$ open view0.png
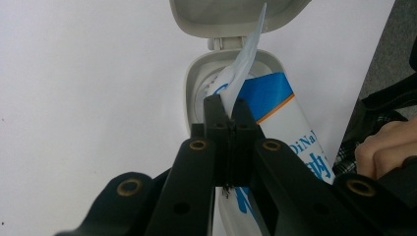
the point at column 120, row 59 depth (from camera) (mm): 247
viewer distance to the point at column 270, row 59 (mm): 146
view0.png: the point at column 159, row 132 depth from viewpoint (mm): 245
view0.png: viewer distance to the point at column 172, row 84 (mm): 249
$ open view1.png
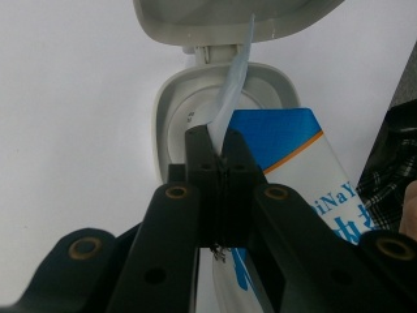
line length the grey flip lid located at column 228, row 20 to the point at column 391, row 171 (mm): 343
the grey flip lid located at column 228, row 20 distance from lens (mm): 123
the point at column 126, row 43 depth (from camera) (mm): 224
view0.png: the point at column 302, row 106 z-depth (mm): 255
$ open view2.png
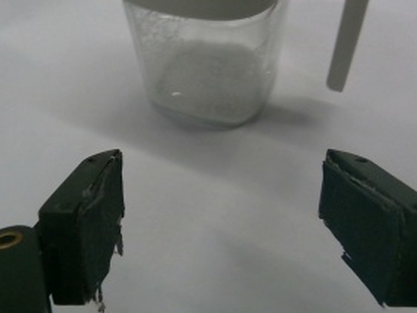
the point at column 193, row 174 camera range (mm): 168
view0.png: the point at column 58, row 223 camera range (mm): 234
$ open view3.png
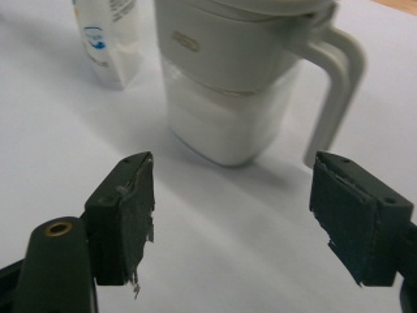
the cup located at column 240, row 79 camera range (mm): 135
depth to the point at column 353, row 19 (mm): 321
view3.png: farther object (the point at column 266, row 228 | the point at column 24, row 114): point at column 24, row 114
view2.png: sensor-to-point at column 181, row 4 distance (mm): 139
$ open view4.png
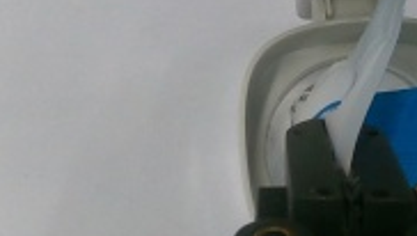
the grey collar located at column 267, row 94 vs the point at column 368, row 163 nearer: point at column 368, row 163
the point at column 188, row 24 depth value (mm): 261
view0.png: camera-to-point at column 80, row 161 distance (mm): 239
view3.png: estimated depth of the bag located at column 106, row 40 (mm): 206
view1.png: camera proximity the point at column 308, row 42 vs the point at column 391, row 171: point at column 308, row 42
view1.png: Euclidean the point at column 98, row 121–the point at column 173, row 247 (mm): 189
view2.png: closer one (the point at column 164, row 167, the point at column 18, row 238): point at column 18, row 238
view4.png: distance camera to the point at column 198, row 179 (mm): 248
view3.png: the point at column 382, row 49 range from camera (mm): 286
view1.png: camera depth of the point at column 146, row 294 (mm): 49
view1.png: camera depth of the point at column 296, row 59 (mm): 249
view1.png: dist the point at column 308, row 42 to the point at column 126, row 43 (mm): 155
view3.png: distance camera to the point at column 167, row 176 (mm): 189
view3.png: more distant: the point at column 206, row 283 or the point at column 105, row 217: point at column 206, row 283
